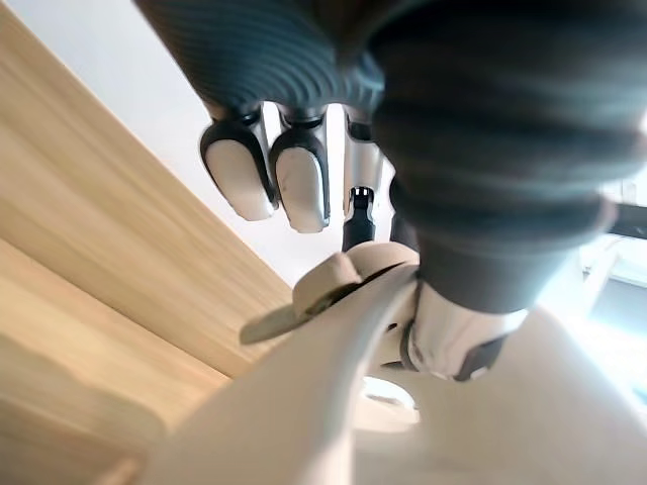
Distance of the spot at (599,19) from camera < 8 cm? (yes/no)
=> Yes
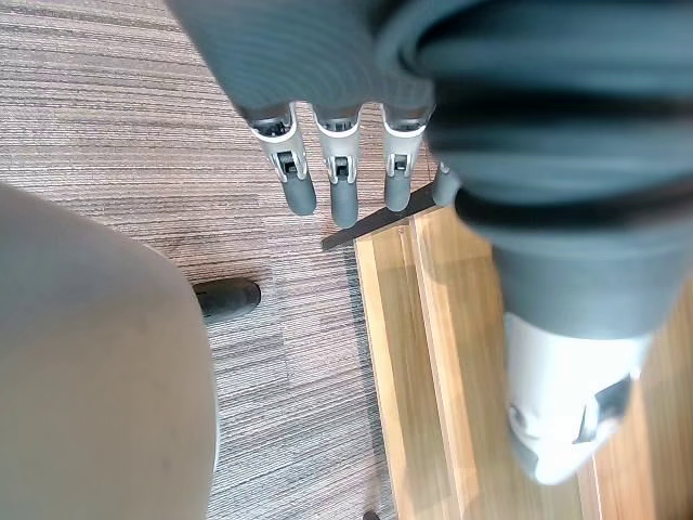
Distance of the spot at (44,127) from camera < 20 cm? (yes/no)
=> No
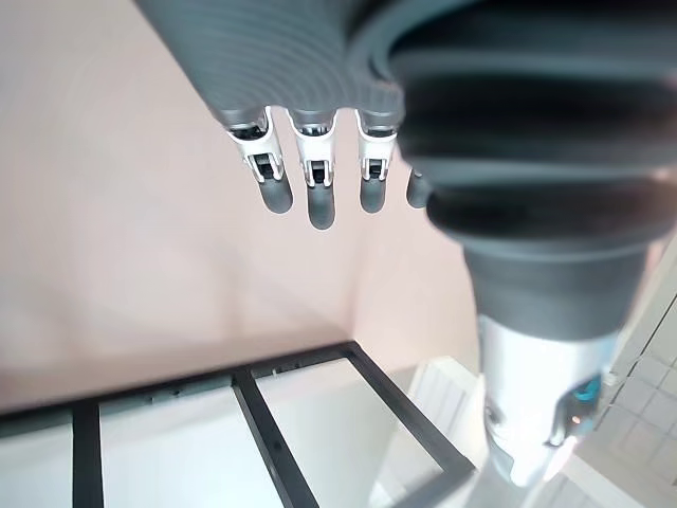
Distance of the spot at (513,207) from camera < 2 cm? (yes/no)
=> No
